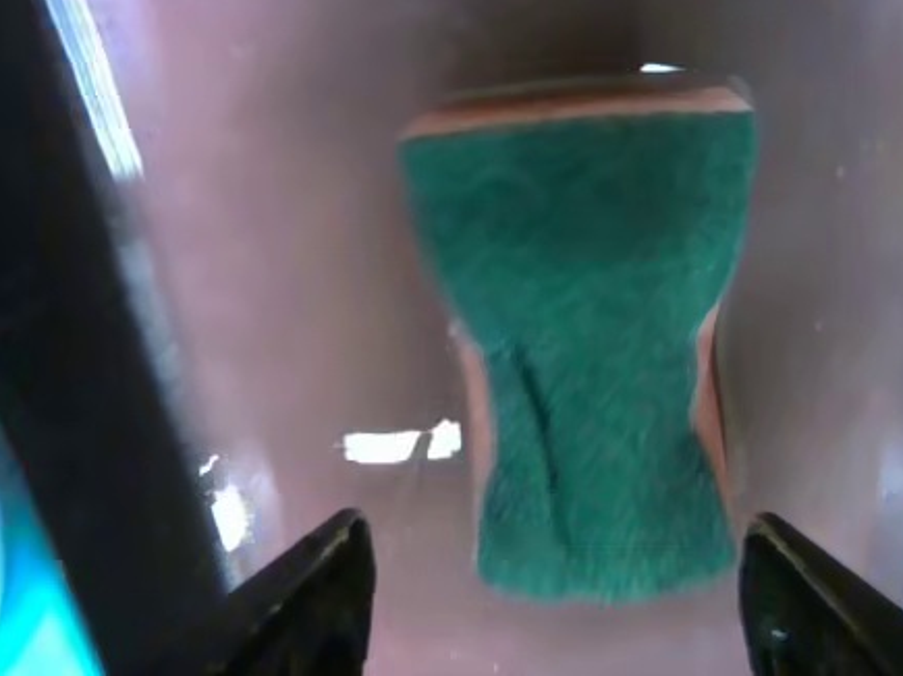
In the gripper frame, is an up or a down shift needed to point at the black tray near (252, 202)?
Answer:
up
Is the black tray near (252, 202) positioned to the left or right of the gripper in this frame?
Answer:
left
